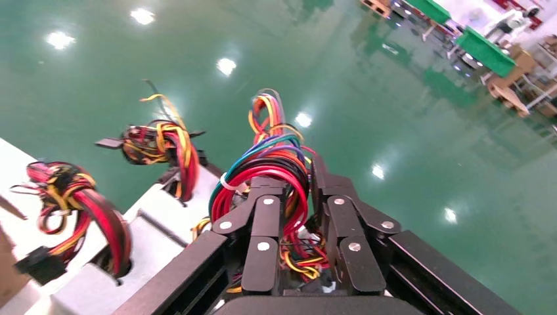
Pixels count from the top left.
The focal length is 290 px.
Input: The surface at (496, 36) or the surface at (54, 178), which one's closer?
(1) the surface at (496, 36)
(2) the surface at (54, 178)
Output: 2
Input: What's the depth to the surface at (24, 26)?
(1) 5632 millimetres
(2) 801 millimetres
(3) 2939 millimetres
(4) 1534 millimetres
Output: 4
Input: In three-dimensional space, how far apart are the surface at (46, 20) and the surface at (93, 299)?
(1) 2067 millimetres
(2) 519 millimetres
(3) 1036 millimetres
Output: 1
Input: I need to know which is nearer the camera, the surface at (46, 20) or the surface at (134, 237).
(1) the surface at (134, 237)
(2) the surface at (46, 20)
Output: 1
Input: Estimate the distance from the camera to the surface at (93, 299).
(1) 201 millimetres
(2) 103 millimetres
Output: 1
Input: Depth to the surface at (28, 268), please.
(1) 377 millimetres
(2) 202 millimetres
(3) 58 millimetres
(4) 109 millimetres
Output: 2
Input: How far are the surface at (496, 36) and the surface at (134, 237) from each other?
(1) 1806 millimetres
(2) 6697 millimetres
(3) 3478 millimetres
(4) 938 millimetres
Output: 2
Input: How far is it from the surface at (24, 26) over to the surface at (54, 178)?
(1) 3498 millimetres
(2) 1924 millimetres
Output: 2
